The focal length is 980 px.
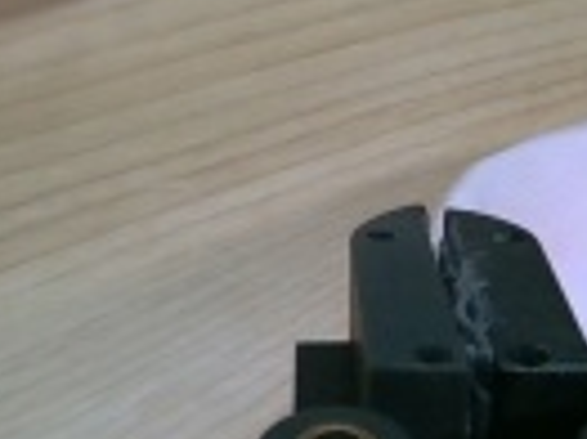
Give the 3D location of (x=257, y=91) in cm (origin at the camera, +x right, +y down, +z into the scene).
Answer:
(-0.6, -2.1, 16.5)

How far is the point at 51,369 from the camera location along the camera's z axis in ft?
0.41

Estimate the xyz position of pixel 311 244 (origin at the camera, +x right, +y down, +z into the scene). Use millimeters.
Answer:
(3, 4, 150)

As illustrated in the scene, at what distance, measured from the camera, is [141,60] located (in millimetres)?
161

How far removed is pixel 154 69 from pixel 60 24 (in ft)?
0.05

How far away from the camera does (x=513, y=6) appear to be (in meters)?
0.21

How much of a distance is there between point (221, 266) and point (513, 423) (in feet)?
0.23

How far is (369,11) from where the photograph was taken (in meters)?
0.19

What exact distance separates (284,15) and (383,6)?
0.074ft

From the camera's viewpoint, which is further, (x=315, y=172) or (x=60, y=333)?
(x=315, y=172)

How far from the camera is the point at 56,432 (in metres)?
0.12

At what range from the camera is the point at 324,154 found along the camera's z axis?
0.531 feet

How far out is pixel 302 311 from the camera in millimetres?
142

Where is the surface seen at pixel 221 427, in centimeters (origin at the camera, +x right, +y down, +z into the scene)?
(-0.9, 2.7, 12.6)

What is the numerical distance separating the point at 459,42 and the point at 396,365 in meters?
0.12

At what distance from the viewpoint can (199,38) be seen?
0.17 m

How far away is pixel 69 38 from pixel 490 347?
101 mm

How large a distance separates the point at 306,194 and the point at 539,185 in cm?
4.1

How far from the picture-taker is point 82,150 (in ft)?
0.48
